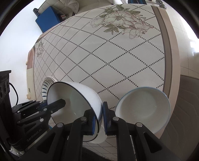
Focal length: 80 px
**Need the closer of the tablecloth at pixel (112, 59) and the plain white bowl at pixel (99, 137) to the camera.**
The tablecloth, it seems.

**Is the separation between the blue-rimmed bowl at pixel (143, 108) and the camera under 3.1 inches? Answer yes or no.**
No

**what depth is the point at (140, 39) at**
The point at (140, 39) sits about 14.4 centimeters away.

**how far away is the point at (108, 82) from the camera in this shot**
That's 19.8 centimeters.

